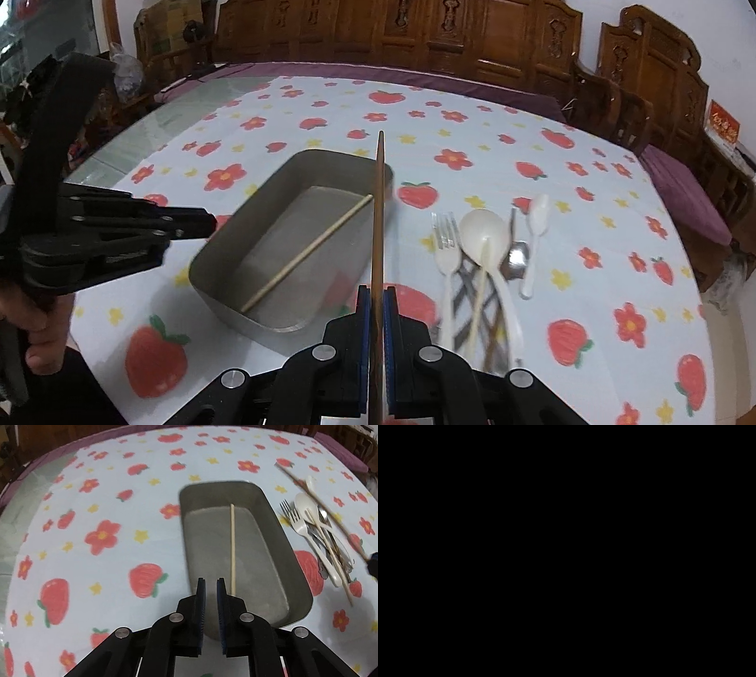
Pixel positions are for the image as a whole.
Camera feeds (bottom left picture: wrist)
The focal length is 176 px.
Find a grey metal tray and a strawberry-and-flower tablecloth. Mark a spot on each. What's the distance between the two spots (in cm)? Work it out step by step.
Grey metal tray: pixel (269, 562), depth ≈ 23.7 cm
Strawberry-and-flower tablecloth: pixel (103, 506), depth ≈ 29.2 cm
Difference in the image plane ≈ 30.8 cm
Depth difference = 29.2 - 23.7 = 5.5 cm
Distance = sqrt(difference in the image plane^2 + depth difference^2) = sqrt(30.8^2 + 5.5^2) = 31.3 cm
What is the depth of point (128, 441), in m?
0.475
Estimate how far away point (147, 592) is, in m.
0.205
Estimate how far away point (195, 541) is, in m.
0.250
